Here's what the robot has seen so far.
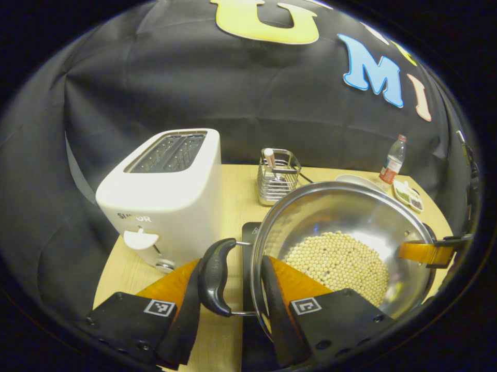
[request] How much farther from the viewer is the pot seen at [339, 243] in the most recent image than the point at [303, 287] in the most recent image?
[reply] The pot seen at [339, 243] in the most recent image sits deeper in the scene than the point at [303, 287] in the most recent image, by 13.2 centimeters.
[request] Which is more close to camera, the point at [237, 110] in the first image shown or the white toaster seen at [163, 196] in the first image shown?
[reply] Of the point at [237, 110] in the first image shown and the white toaster seen at [163, 196] in the first image shown, nearest the camera position is the white toaster seen at [163, 196] in the first image shown.
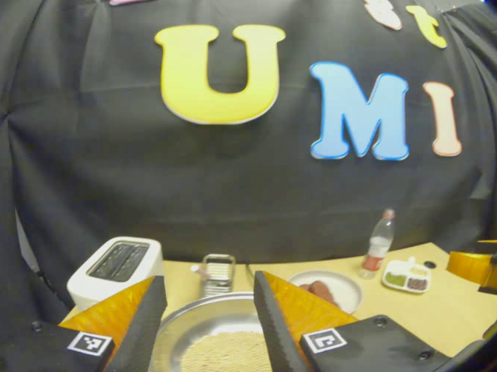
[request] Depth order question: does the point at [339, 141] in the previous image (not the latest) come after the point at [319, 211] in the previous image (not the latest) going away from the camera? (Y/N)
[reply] Y
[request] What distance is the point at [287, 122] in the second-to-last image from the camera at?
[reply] The camera is separated from the point at [287, 122] in the second-to-last image by 42.1 centimeters.
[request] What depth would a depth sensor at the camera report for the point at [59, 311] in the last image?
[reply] The picture puts the point at [59, 311] in the last image at a depth of 48.9 centimeters.
